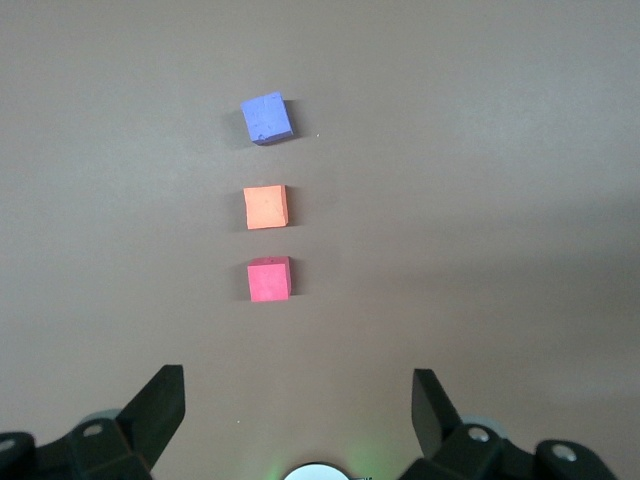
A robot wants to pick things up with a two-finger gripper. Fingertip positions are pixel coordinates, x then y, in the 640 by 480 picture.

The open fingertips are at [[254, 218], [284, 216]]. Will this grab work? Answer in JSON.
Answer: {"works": false, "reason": "too_narrow"}

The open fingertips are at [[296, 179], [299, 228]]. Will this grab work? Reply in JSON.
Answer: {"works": false, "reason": "misses"}

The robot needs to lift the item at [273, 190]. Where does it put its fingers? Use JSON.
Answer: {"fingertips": [[243, 208], [293, 204]]}

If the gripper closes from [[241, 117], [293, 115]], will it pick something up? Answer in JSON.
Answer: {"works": true}

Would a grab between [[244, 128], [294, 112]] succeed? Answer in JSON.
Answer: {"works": true}

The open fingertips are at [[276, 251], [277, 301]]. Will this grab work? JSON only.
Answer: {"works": true}

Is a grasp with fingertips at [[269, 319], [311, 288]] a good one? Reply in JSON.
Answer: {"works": false, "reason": "slips"}

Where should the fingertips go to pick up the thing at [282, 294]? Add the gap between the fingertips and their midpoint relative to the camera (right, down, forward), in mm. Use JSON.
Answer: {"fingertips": [[246, 279], [295, 276]], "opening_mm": 80, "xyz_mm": [-87, 55, 641]}

